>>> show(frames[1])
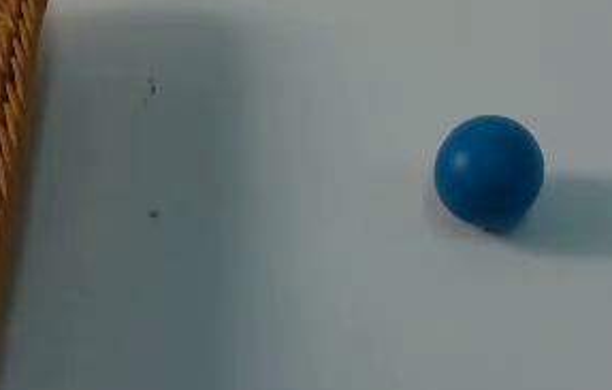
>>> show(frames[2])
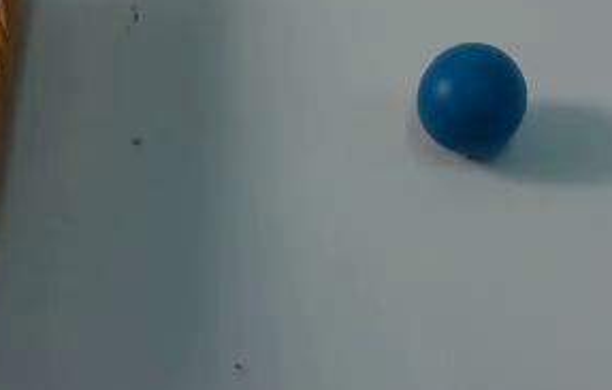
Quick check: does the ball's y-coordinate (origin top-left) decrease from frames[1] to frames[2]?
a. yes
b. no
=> a
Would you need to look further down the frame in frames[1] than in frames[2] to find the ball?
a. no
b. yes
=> b
